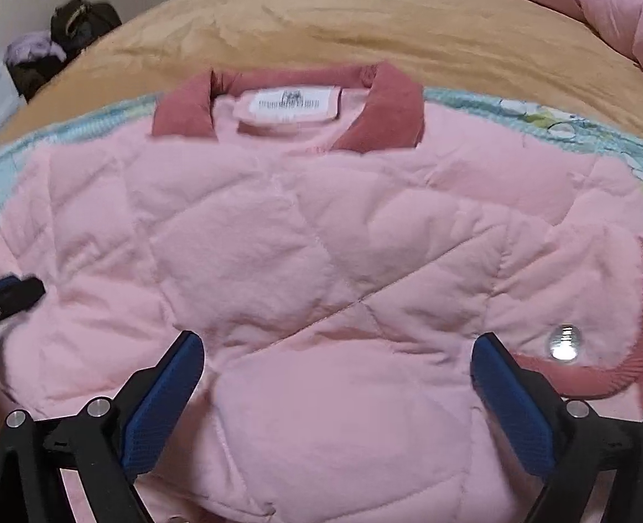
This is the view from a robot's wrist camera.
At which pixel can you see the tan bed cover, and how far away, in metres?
(x=341, y=23), 0.475 m
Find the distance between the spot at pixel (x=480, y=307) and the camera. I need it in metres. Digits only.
0.110
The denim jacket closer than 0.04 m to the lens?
not in view
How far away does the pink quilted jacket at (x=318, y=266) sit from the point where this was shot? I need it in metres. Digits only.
0.121
